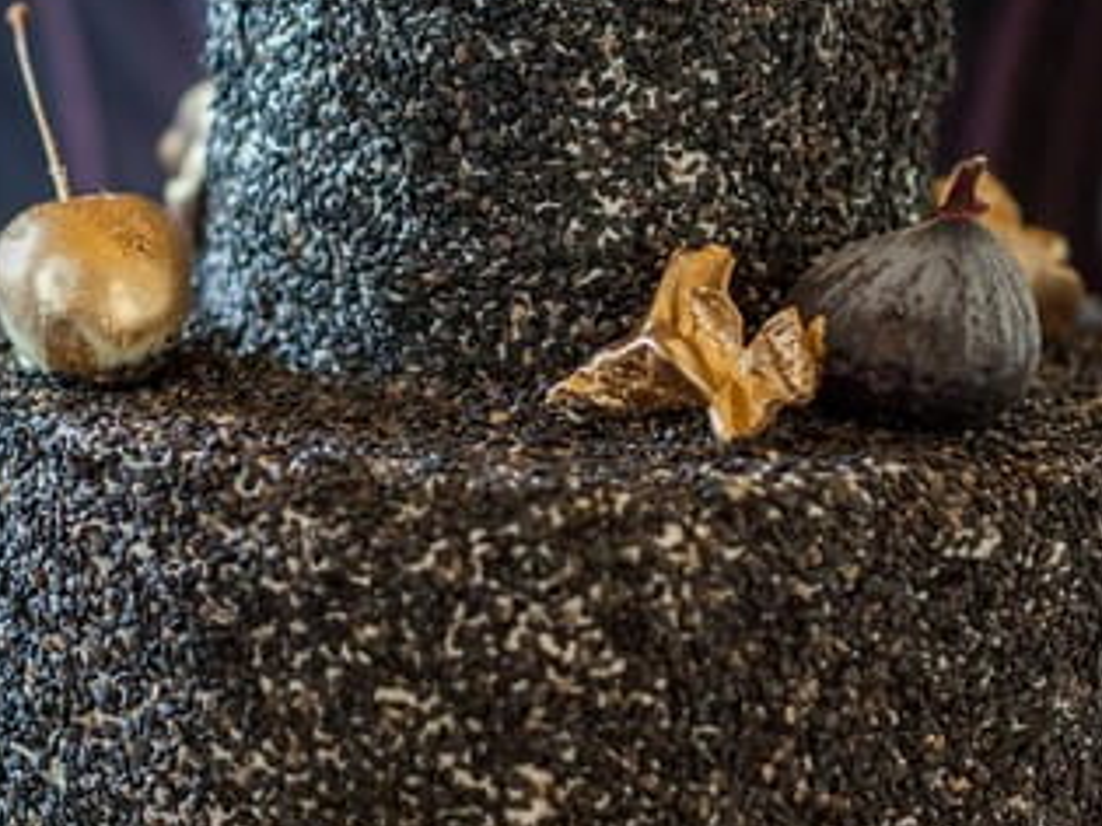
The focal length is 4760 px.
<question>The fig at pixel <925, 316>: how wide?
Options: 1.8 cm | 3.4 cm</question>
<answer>3.4 cm</answer>
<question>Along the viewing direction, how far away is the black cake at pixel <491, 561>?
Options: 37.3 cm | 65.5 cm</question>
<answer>65.5 cm</answer>
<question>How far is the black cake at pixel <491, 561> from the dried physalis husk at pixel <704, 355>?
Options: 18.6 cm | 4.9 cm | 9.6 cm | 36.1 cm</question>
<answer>4.9 cm</answer>
